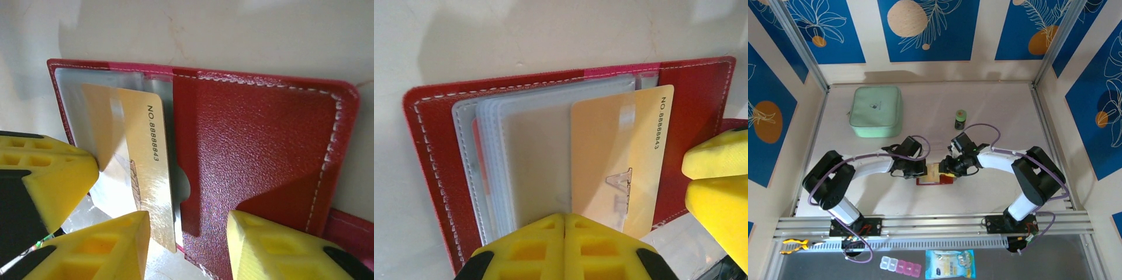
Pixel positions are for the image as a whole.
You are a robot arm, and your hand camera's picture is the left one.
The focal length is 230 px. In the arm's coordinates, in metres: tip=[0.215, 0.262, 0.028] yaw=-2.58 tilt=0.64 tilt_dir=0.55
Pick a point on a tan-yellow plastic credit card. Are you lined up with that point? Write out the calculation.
Tan-yellow plastic credit card: pixel (140, 157)
Going straight down, the gripper lands at: (201, 209)
Error right in the image ≈ -0.032 m
Error up in the image ≈ 0.017 m
Image right, in the arm's axes = (cos(yaw), sin(yaw)) = (cos(-2.58), sin(-2.58)) = (-0.846, -0.533)
Image up, in the arm's axes = (-sin(yaw), cos(yaw)) = (0.533, -0.846)
Move = error right × image right + error up × image up = -0.032 × (-0.846, -0.533) + 0.017 × (0.533, -0.846) = (0.036, 0.003) m
Goal = tip + move = (0.215, 0.262) + (0.036, 0.003) = (0.251, 0.265) m
Length of the move = √(0.036² + 0.003²) = 0.036 m
Lined up (within 0.02 m)? 0.036 ≥ 0.02, so no
